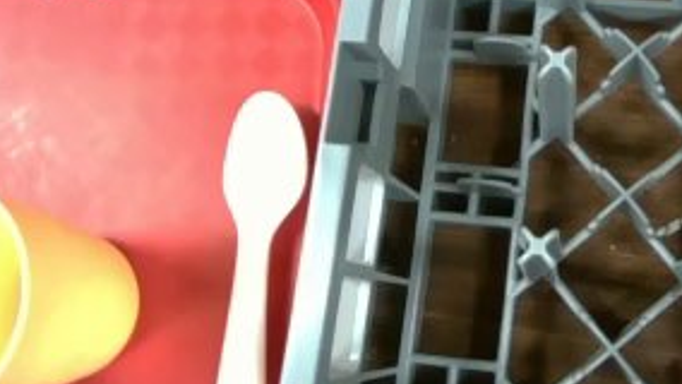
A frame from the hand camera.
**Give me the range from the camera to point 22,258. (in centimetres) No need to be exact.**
About 25 centimetres.

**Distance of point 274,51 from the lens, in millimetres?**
About 333 millimetres.

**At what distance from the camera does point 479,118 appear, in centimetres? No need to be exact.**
About 31 centimetres.

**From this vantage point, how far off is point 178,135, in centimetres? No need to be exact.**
About 34 centimetres.

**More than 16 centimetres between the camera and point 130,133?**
Yep.

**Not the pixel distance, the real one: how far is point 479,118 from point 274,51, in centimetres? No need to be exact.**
About 9 centimetres.

